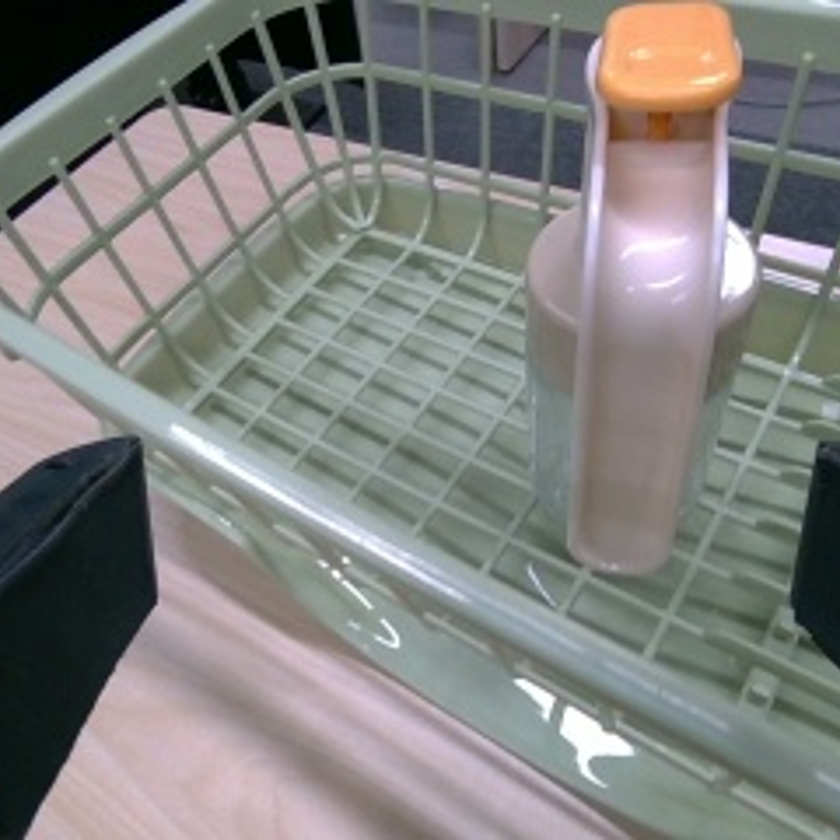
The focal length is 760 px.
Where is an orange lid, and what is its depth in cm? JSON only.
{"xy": [666, 54], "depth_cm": 13.8}
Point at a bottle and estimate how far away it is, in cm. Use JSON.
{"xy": [642, 264], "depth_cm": 14.5}
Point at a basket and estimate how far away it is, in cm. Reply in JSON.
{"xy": [239, 257], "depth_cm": 35.5}
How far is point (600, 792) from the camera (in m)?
0.242
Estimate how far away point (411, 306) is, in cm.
35.1
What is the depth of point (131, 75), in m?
0.282
